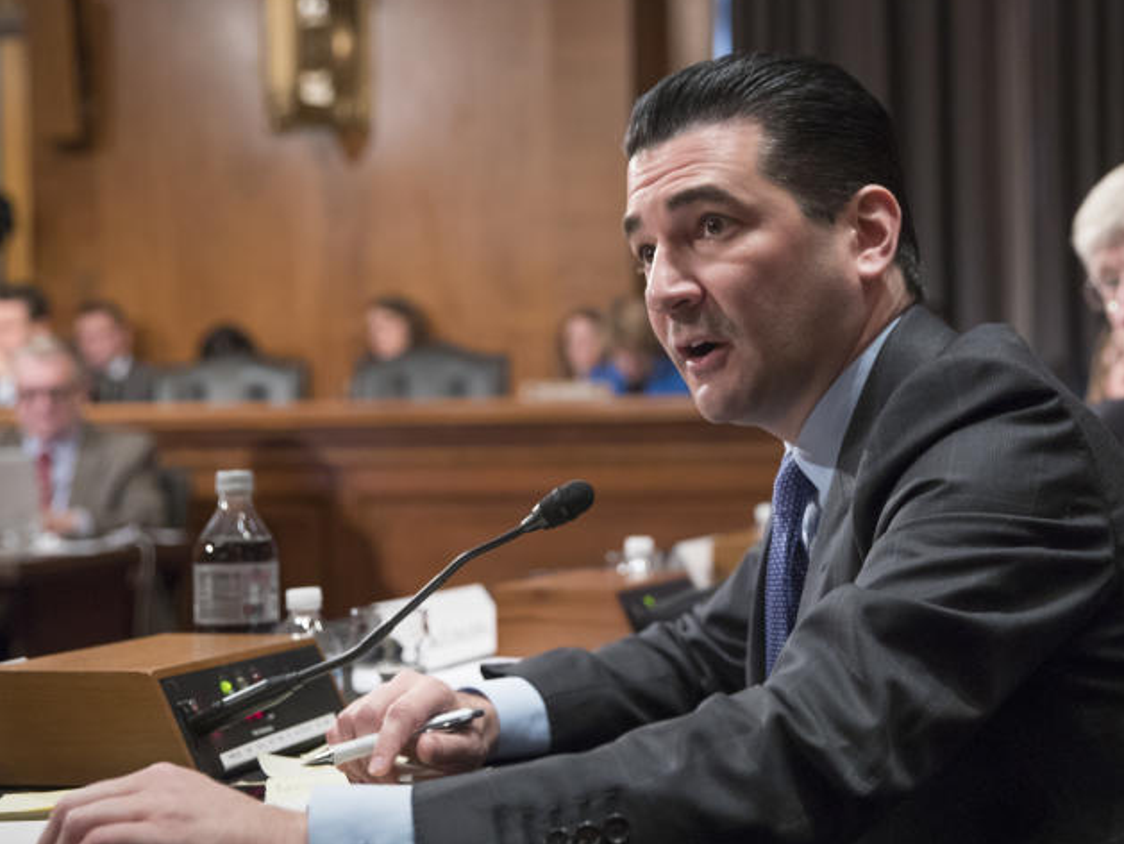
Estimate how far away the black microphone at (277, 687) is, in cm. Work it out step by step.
Edge pixels: (197, 736), (595, 488)
Physical size across the line of sight ~ 42.9 cm
Apparent size = sqrt((595 - 197)**2 + (736 - 488)**2) = 469 px
Focal length ~ 1670 px
Depth = focal length * physical size / apparent size = 1670 * 42.9 / 469 = 152.8 cm
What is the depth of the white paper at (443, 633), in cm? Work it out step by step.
Edge pixels: (390, 638), (497, 615)
Physical size across the line of sight ~ 15.1 cm
Apparent size = sqrt((497 - 390)**2 + (638 - 615)**2) = 109 px
Depth = focal length * physical size / apparent size = 1670 * 15.1 / 109 = 231.3 cm
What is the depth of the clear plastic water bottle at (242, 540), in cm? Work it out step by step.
Edge pixels: (237, 469), (236, 632)
Physical size across the line of sight ~ 22.6 cm
Apparent size = sqrt((237 - 236)**2 + (632 - 469)**2) = 163 px
Depth = focal length * physical size / apparent size = 1670 * 22.6 / 163 = 231.5 cm
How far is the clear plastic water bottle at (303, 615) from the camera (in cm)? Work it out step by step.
Edge pixels: (303, 585), (303, 638)
Physical size across the line of sight ~ 6.4 cm
Apparent size = 638 - 585 = 53 px
Depth = focal length * physical size / apparent size = 1670 * 6.4 / 53 = 201.7 cm
